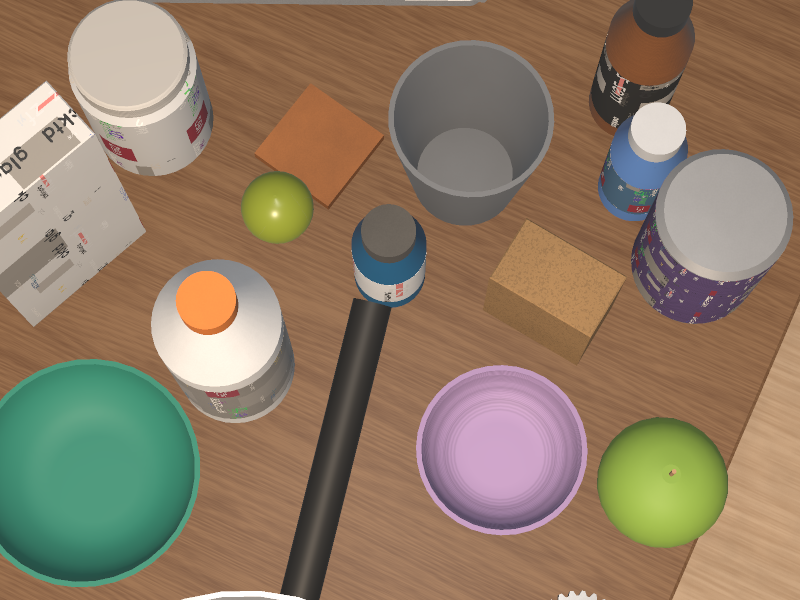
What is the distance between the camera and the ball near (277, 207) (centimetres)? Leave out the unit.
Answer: 99.6
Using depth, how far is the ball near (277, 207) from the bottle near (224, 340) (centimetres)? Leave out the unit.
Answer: 14.1
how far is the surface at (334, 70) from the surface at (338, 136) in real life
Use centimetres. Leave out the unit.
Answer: 4.6
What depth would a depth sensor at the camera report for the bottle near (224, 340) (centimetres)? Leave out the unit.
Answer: 87.7
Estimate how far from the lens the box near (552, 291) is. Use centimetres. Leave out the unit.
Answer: 94.6
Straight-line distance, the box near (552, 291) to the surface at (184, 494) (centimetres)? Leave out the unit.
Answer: 23.8
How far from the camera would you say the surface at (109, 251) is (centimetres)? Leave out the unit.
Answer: 101.5
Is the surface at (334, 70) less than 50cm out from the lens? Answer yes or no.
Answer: No.
